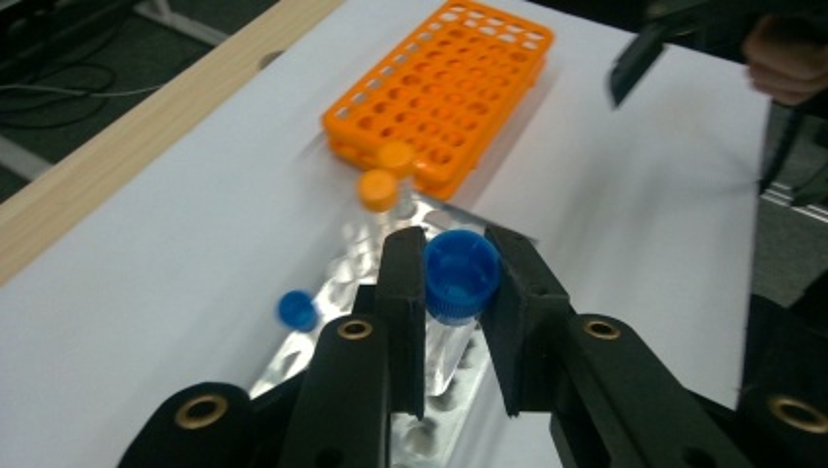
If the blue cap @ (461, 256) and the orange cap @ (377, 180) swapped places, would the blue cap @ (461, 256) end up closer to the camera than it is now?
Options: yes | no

no

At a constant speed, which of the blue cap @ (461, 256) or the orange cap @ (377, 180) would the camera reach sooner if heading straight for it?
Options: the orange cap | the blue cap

the blue cap

